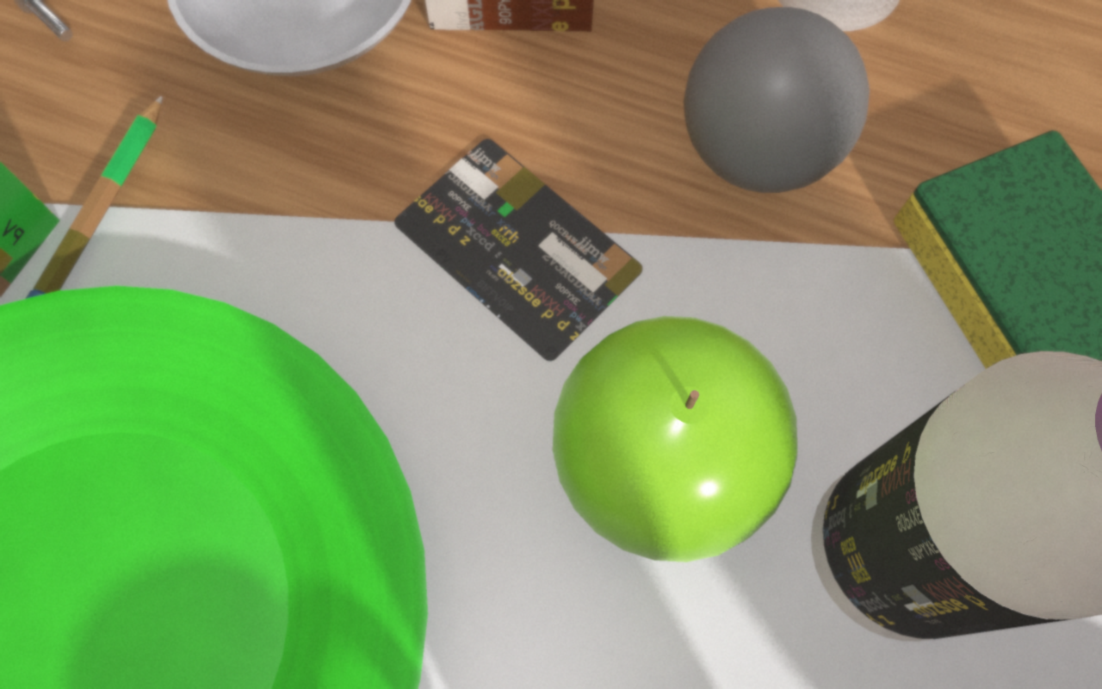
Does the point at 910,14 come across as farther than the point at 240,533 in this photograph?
Yes

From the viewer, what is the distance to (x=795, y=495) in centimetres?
33.3

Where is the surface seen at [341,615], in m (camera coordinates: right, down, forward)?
(-0.068, 0.088, 0.307)

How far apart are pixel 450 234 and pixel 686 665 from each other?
180mm

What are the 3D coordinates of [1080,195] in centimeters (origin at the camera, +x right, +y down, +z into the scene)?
(19.3, -5.4, 34.4)

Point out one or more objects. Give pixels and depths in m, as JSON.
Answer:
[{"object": "pencil", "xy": [97, 202], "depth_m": 0.362}, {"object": "sponge", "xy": [1014, 249], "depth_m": 0.336}]

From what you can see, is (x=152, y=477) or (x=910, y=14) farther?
(x=910, y=14)

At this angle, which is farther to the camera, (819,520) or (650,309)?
(650,309)

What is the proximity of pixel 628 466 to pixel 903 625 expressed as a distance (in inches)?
4.01

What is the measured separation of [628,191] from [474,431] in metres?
0.116

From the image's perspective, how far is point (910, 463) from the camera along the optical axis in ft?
0.789

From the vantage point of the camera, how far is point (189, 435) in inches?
13.12

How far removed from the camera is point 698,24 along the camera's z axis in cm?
40.6

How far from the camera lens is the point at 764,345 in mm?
352

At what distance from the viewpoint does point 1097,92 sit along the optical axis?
39.6 centimetres

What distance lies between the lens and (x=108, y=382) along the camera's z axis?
33.5cm

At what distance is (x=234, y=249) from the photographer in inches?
14.36

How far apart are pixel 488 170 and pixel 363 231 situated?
5.5 centimetres
